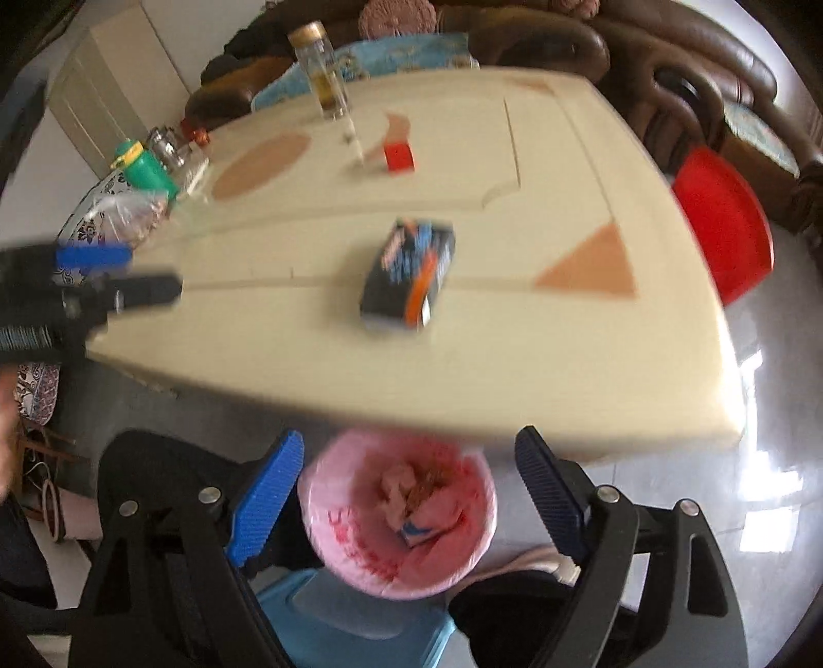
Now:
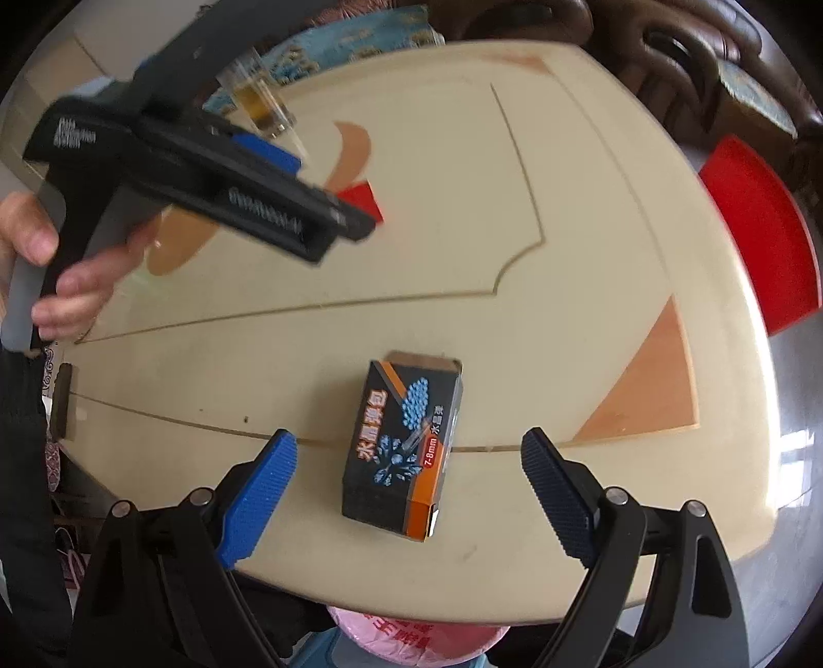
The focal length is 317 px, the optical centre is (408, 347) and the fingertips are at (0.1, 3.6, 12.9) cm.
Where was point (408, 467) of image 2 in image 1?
[414, 273]
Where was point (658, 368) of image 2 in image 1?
[601, 258]
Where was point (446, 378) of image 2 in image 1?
[444, 233]
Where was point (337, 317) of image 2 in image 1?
[370, 214]
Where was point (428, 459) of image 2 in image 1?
[427, 268]
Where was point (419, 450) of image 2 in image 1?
[422, 263]
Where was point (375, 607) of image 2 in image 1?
[370, 408]
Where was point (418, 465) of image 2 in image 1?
[421, 272]
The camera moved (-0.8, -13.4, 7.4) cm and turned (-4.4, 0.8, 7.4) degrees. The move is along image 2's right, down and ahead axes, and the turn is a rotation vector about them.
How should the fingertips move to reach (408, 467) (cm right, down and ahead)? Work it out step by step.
Match in image 1: (414, 273)
Lens distortion: small
Without the rotation = (414, 273) rotated by (4.4, -0.8, -7.4) degrees = (398, 247)
Parallax in y = 247 - 467 = -220 px
Pixels from centre = 247 - 347 = -100 px
Depth = (focal length · move down - pixels from centre · move ahead) / parallax = (317 · (-13.4) - (-100) · 7.4) / (-220) = (-4247.8 - (-740)) / (-220) = -3507.8 / (-220) = 15.9 cm
Right of the camera ≈ 0.0 cm
Down from the camera ≈ 6.4 cm
From the fingertips = (right, down, depth) - fingertips = (0.0, 6.4, 15.9) - (0.1, 3.6, 12.9) = (-0.1, 2.8, 3.0) cm
Is that point where the fingertips would close? no
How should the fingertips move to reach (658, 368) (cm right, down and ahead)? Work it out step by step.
Match in image 1: (601, 258)
Lens distortion: too large to triangulate
Estimated depth ≈ 15.8 cm
Right of the camera ≈ 16.2 cm
Down from the camera ≈ 1.4 cm
From the fingertips = (right, down, depth) - fingertips = (16.2, 1.4, 15.8) - (0.1, 3.6, 12.9) = (16.1, -2.2, 2.9) cm
Is that point where the fingertips would close? no
